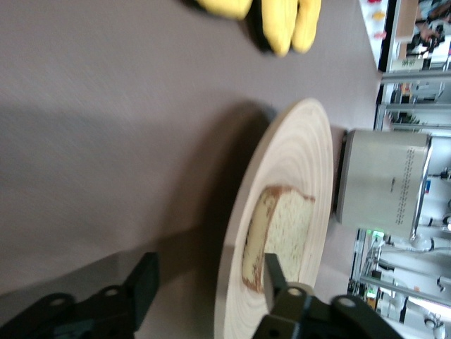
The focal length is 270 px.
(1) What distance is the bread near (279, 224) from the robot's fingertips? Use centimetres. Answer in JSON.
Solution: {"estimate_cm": 9.3}
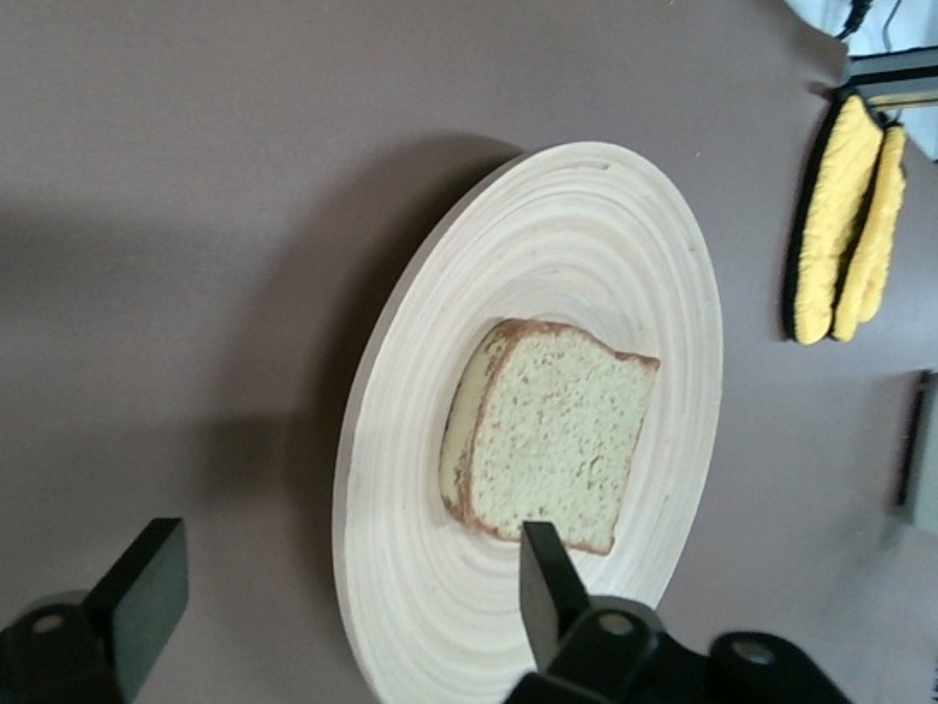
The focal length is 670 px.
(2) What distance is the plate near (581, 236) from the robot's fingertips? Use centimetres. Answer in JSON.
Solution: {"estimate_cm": 23.4}
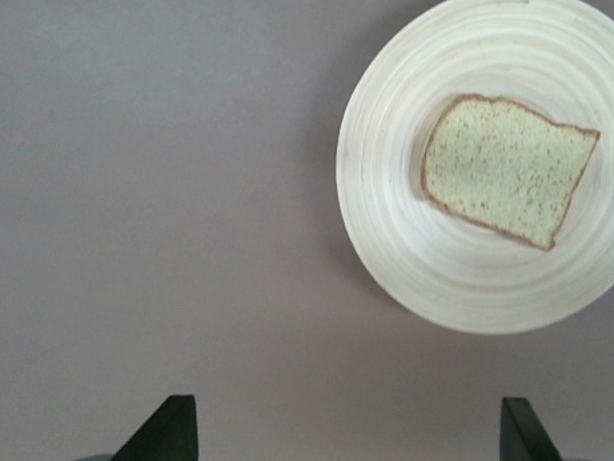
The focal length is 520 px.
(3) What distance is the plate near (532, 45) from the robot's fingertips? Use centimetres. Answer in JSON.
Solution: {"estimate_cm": 38.5}
